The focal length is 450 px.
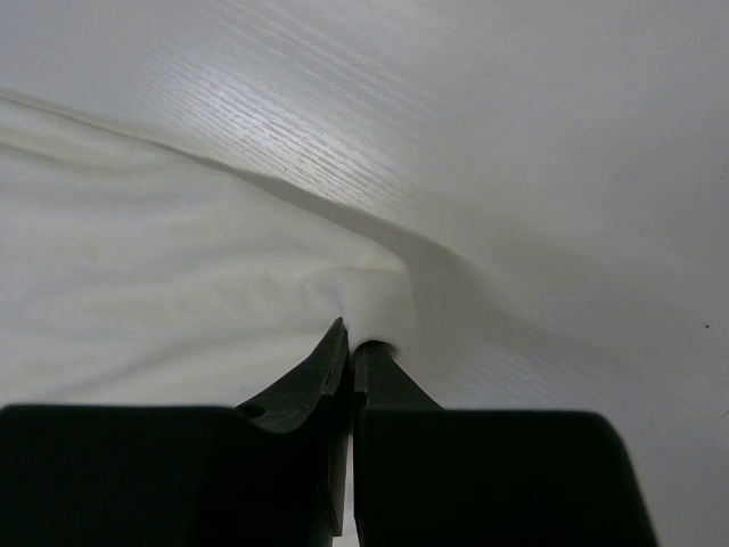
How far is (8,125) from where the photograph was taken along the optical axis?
0.20 meters

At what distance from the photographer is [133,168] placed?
19.1 cm

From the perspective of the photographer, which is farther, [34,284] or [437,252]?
[34,284]

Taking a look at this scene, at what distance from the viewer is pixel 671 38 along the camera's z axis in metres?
0.14

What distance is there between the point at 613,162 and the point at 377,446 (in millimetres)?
154

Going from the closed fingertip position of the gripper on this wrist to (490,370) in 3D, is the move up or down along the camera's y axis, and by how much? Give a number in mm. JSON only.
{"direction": "down", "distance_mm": 21}

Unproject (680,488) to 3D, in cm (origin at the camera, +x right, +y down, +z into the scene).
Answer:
(11.7, 8.3, 16.9)

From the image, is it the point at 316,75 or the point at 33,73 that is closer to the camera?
the point at 316,75

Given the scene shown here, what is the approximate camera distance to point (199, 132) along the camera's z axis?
0.18 metres

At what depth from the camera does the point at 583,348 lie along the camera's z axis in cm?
16.7

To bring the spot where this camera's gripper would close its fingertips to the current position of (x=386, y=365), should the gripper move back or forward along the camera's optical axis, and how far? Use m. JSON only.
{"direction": "back", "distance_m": 0.049}

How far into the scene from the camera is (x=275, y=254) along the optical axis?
0.593ft

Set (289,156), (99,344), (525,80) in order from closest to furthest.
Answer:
(525,80) → (289,156) → (99,344)

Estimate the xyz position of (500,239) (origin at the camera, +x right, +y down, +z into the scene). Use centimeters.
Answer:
(4.7, -1.1, 16.6)

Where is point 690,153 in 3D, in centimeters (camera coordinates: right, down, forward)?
(10.5, -3.9, 14.7)

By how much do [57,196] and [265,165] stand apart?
0.10 meters

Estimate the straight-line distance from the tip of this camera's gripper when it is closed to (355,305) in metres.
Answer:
0.02

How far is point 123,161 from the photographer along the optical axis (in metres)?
0.19

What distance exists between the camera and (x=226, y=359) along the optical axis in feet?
0.64

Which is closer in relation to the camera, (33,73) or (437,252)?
(437,252)

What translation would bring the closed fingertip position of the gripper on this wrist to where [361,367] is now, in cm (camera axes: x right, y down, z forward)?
(0.3, 0.2, -5.0)

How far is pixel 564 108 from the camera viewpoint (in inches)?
6.02

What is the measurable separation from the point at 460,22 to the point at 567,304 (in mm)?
108

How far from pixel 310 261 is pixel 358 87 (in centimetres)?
6.9

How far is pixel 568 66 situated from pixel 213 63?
0.13 meters

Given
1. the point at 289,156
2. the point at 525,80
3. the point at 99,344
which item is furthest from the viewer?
the point at 99,344
